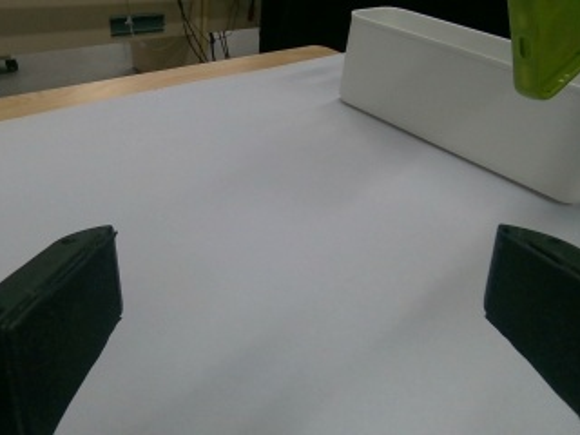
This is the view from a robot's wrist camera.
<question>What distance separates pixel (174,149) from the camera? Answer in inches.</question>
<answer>About 13 in from the camera.</answer>
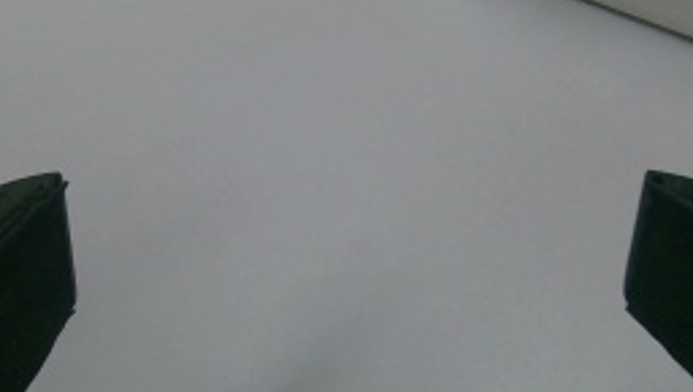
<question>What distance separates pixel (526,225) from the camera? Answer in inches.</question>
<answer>About 9 in from the camera.</answer>
